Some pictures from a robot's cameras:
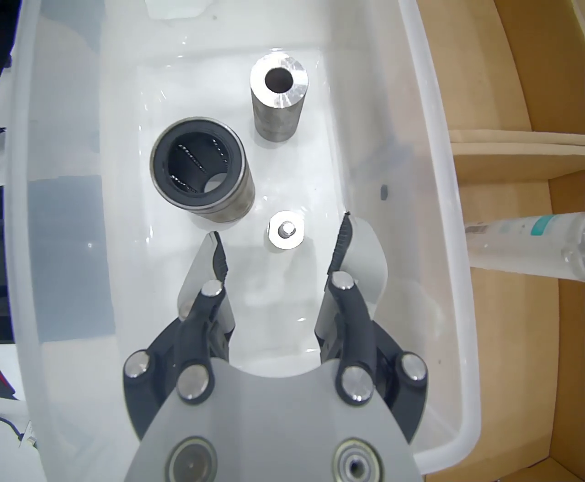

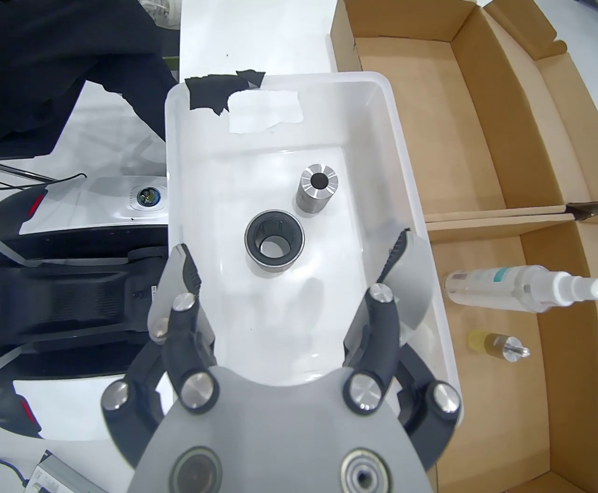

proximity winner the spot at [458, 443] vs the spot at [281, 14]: spot at [458, 443]
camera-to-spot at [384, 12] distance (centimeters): 29.2
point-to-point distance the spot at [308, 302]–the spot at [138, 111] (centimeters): 63.1
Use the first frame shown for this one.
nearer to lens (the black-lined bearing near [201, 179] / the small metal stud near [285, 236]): small metal stud
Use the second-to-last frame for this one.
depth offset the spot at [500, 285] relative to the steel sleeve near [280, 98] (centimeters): 5.0
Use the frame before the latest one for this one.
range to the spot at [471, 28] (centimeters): 20.1
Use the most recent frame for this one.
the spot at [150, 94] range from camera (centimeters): 47.2
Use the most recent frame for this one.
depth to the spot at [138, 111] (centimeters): 54.2
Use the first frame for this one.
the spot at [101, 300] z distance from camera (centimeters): 17.4
